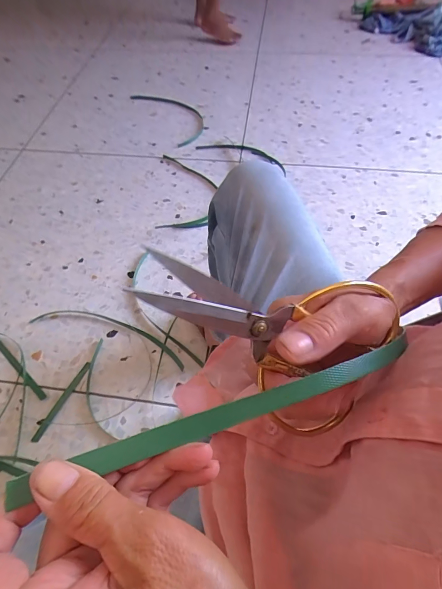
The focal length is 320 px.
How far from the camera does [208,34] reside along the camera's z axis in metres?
2.072

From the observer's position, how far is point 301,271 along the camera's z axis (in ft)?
1.321

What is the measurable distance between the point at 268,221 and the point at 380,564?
14.30 inches

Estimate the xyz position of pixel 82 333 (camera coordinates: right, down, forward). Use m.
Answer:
(-0.370, 0.105, 0.866)

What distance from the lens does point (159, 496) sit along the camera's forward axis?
6.28 inches

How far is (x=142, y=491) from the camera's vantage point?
0.158m

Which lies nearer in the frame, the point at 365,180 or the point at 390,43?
the point at 365,180

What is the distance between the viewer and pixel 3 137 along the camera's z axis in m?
1.406

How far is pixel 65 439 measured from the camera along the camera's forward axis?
2.370ft

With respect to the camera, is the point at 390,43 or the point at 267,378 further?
the point at 390,43

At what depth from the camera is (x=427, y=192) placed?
42.76 inches

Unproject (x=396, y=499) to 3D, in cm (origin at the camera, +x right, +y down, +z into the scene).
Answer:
(8.0, 9.4, 14.7)

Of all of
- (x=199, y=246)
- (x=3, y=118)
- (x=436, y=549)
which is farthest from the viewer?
(x=3, y=118)

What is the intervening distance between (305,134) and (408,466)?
1396 millimetres

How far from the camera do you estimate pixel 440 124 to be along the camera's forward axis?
1288 mm

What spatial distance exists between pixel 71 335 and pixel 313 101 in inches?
55.11

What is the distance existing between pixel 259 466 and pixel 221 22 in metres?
2.557

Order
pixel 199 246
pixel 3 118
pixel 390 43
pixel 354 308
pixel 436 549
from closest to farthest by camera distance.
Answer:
pixel 436 549, pixel 354 308, pixel 199 246, pixel 3 118, pixel 390 43

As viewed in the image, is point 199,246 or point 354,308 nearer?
point 354,308

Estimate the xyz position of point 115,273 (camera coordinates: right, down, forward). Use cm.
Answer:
(-31.7, -6.4, 97.4)

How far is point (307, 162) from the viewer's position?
1.208 metres

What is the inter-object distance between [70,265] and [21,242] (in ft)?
0.737

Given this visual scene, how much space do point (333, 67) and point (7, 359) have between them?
6.083 ft
